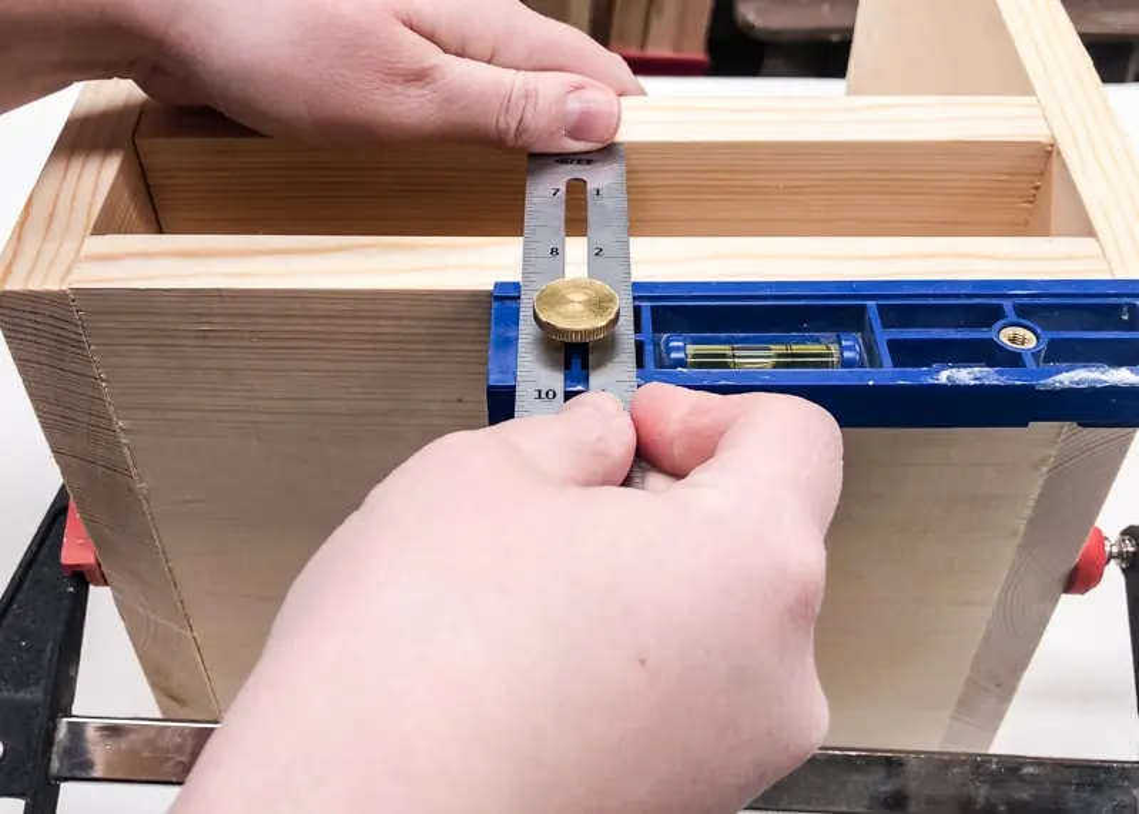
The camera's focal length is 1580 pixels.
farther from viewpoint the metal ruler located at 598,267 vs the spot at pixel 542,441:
metal ruler located at 598,267
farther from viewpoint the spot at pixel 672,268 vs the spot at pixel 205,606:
spot at pixel 205,606
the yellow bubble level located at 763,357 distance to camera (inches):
14.7
